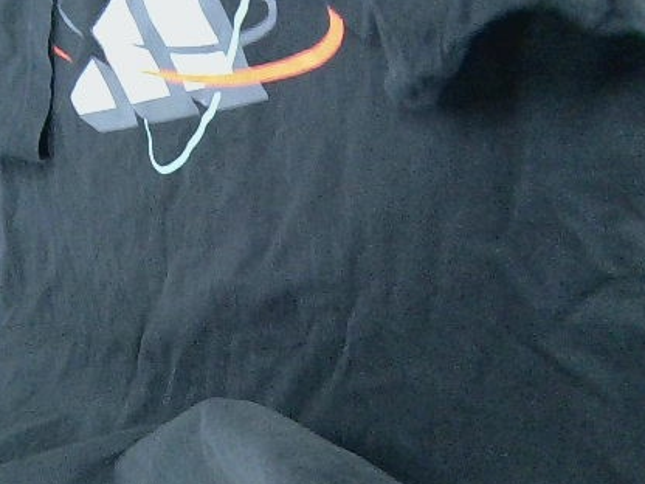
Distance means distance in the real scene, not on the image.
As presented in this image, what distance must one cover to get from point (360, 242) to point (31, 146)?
10.99 inches

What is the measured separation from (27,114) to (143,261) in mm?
146

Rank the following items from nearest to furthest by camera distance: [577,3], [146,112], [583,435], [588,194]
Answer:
[577,3]
[588,194]
[583,435]
[146,112]

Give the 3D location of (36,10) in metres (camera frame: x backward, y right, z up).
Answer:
(-0.458, -0.186, 0.151)

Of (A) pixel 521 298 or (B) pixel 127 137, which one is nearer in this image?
(A) pixel 521 298

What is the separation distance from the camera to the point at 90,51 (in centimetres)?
43.5

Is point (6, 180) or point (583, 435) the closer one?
point (583, 435)

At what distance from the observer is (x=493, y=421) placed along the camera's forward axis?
321mm

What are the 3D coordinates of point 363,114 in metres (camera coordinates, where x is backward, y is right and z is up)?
(-0.326, 0.018, 0.057)

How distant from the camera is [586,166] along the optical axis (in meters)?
0.271

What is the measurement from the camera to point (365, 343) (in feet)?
1.164

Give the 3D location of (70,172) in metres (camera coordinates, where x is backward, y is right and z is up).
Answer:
(-0.474, -0.170, 0.047)

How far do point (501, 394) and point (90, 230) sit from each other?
0.959 feet

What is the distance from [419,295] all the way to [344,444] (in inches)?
3.87

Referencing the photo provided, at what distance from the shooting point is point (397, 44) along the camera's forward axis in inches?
11.99

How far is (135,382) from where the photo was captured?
47.2cm

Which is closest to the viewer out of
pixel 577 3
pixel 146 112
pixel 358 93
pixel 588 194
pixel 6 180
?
pixel 577 3

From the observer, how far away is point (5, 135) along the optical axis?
516mm

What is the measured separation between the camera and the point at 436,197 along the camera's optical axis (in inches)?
12.31

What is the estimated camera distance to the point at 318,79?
0.338 meters

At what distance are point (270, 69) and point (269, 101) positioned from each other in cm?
1.6

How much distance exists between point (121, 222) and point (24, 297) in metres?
0.154
